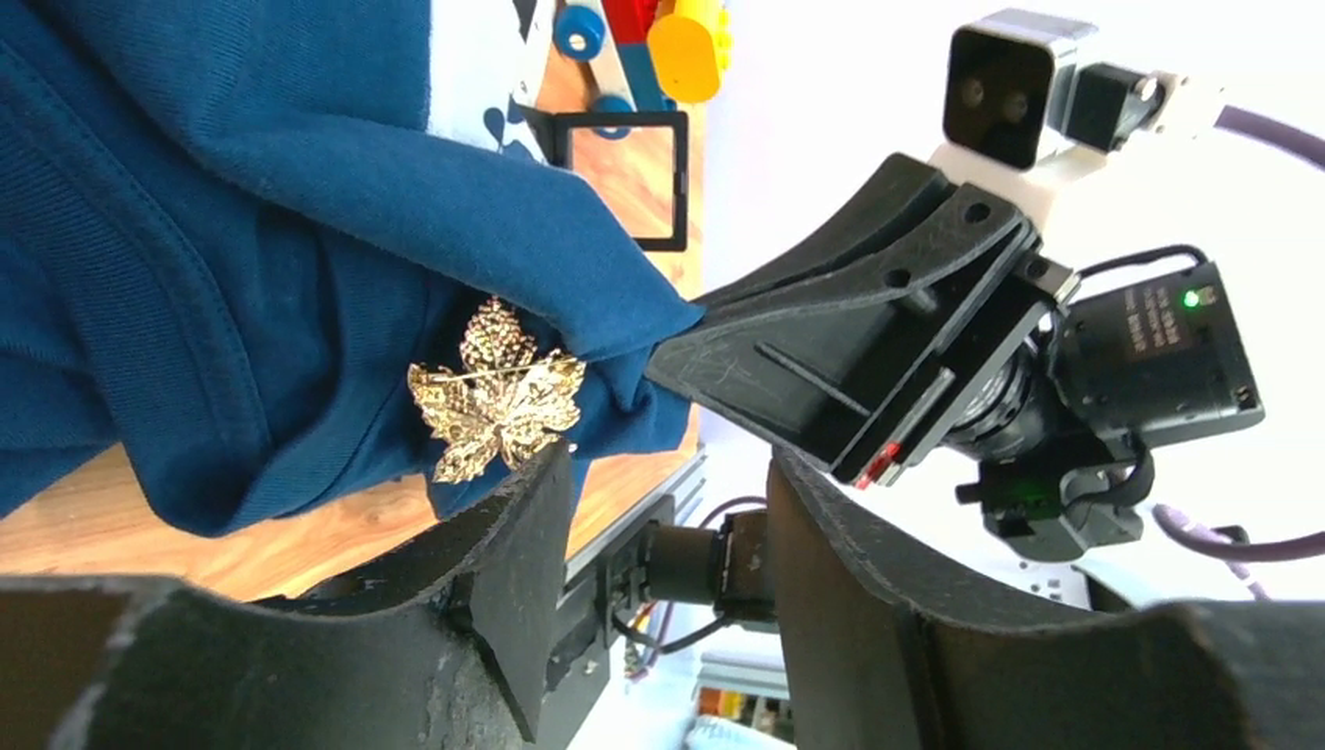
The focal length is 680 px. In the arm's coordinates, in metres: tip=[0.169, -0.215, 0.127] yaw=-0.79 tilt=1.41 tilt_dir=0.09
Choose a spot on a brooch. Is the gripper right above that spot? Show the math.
Brooch: pixel (499, 392)
Going straight down, the gripper lands at: (470, 450)
Offset right in the image ≈ -0.001 m
Offset up in the image ≈ 0.014 m
Image right, in the arm's axes = (cos(yaw), sin(yaw)) = (cos(-0.79), sin(-0.79)) = (0.704, -0.710)
Image up, in the arm's axes = (-sin(yaw), cos(yaw)) = (0.710, 0.704)
Move = offset right × image right + offset up × image up = -0.001 × (0.704, -0.710) + 0.014 × (0.710, 0.704) = (0.009, 0.011) m
Target = tip + move = (0.169, -0.215) + (0.009, 0.011) = (0.178, -0.204) m
Distance to move = √(0.009² + 0.011²) = 0.014 m
Lined up (within 0.02 m)? 0.014 < 0.02, so yes
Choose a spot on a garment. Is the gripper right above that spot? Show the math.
Garment: pixel (236, 205)
Going straight down, the gripper lands at: (470, 450)
Offset right in the image ≈ -0.045 m
Offset up in the image ≈ 0.050 m
Image right, in the arm's axes = (cos(yaw), sin(yaw)) = (cos(-0.79), sin(-0.79)) = (0.704, -0.710)
Image up, in the arm's axes = (-sin(yaw), cos(yaw)) = (0.710, 0.704)
Move = offset right × image right + offset up × image up = -0.045 × (0.704, -0.710) + 0.050 × (0.710, 0.704) = (0.004, 0.067) m
Target = tip + move = (0.169, -0.215) + (0.004, 0.067) = (0.173, -0.148) m
Distance to move = √(0.004² + 0.067²) = 0.067 m
Lined up (within 0.02 m)? 0.067 ≥ 0.02, so no
